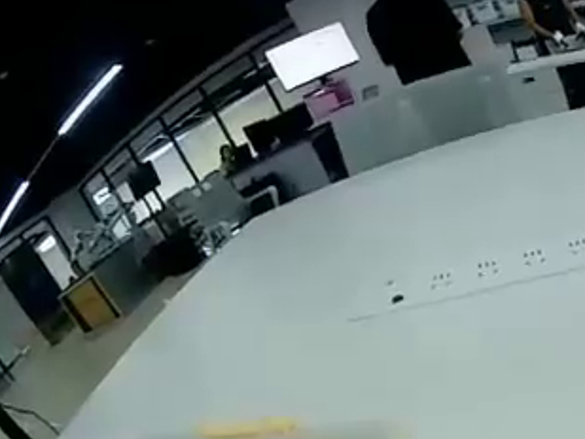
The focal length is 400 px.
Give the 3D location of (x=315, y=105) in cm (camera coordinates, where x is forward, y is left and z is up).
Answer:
(292.8, -15.4, 87.4)

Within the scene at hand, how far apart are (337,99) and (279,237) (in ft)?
7.62

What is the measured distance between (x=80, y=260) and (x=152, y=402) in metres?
5.62

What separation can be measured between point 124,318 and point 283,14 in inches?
172.88

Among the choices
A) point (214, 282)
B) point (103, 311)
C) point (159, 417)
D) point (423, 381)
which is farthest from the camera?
point (103, 311)

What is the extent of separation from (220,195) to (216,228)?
11.35 inches

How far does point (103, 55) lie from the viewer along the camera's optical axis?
3.94 metres

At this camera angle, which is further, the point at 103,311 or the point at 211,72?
the point at 211,72

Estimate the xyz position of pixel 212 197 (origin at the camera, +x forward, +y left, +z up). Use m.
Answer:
(3.065, 0.612, 0.184)

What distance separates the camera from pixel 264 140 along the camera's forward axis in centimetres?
496.3

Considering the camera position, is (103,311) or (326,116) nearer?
(326,116)

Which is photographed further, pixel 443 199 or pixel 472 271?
pixel 443 199

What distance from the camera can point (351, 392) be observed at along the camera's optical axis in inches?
10.16

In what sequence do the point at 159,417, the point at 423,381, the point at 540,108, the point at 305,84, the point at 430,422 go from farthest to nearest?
the point at 305,84, the point at 540,108, the point at 159,417, the point at 423,381, the point at 430,422

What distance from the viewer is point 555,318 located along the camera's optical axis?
0.22m

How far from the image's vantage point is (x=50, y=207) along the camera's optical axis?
572.7 cm

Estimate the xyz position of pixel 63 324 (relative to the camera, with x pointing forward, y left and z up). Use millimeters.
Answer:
(5554, 3751, -1452)

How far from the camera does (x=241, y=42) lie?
526.1cm

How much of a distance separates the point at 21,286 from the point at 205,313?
635.8 centimetres

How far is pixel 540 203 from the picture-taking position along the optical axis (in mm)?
378

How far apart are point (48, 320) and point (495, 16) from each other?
7407 millimetres

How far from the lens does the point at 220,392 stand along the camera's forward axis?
0.35 meters

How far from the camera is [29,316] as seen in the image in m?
5.29
